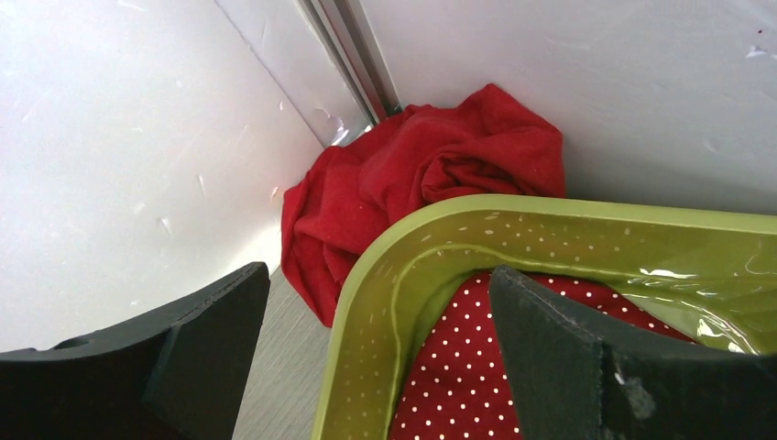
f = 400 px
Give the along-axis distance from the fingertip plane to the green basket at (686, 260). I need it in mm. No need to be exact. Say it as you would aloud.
thirty-seven millimetres
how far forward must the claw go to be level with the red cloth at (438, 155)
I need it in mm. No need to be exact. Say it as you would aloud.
one hundred nine millimetres
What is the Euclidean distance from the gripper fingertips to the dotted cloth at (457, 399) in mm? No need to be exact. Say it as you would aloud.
one hundred sixty-seven millimetres
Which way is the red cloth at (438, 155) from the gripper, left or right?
right
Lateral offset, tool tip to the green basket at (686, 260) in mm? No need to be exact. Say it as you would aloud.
right by one hundred sixty-five millimetres
